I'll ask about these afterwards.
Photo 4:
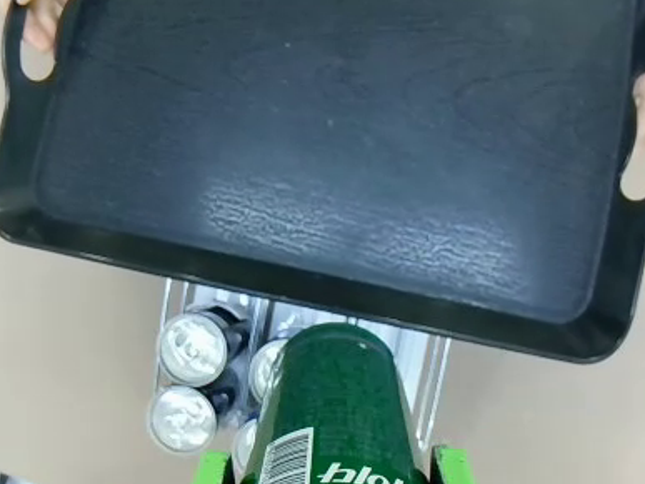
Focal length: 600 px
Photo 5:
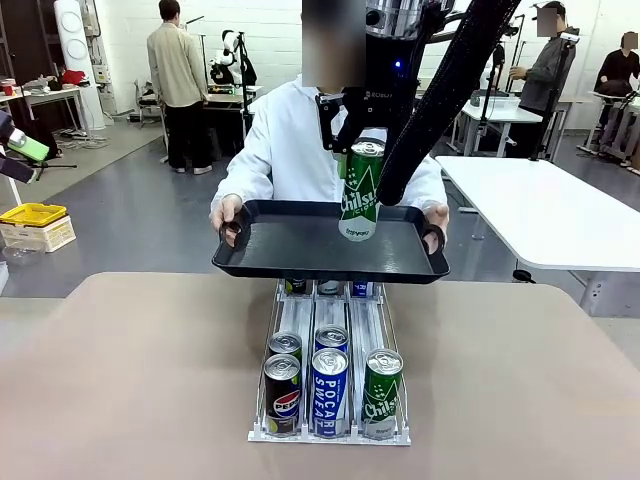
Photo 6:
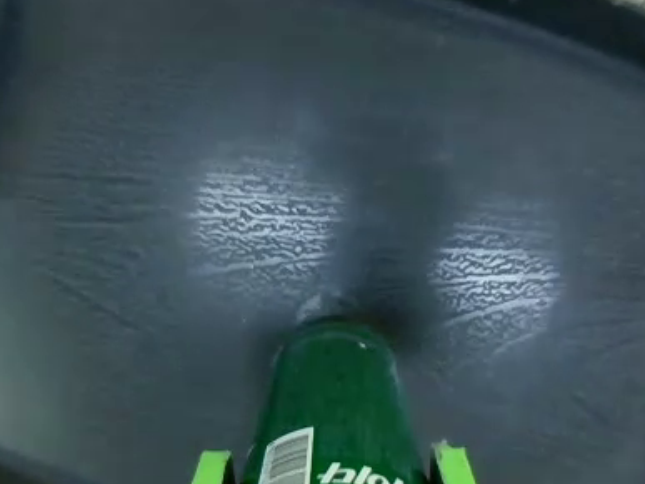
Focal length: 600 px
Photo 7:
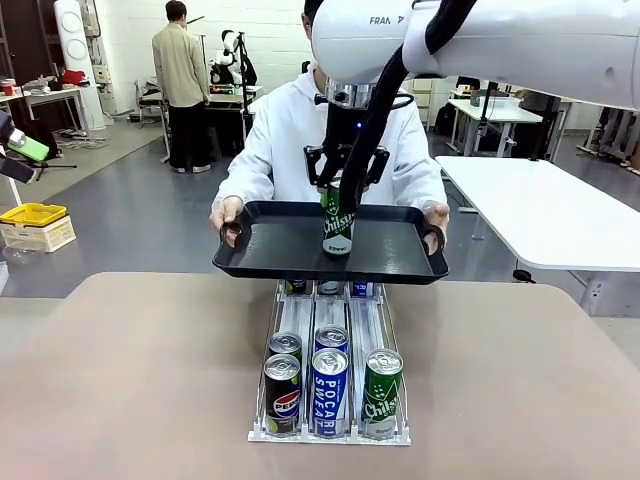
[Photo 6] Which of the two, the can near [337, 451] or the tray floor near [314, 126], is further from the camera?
the tray floor

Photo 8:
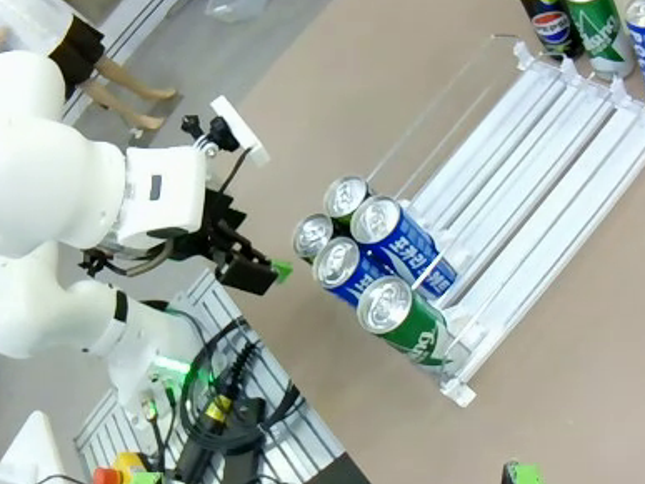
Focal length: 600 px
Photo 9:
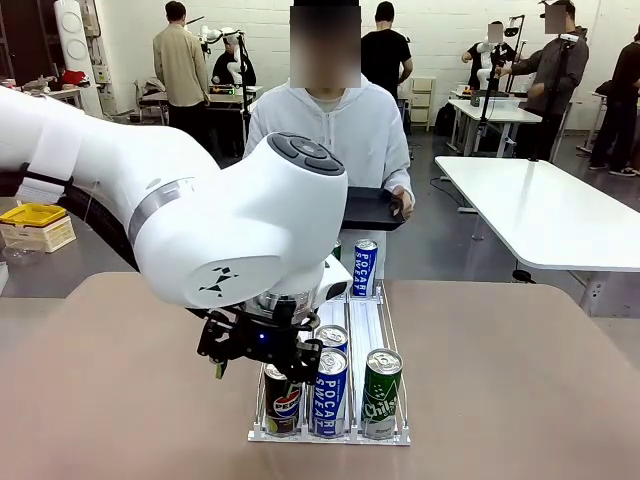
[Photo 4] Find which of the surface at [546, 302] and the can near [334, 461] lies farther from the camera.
the surface at [546, 302]

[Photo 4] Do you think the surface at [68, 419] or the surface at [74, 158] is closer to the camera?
the surface at [74, 158]

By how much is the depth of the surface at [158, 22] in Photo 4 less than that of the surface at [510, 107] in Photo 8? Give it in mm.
347 mm

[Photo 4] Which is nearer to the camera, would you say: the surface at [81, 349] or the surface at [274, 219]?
the surface at [274, 219]

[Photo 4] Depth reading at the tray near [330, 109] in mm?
350 mm

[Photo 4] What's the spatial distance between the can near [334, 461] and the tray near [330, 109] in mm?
253 mm

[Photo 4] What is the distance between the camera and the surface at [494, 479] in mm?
527 mm

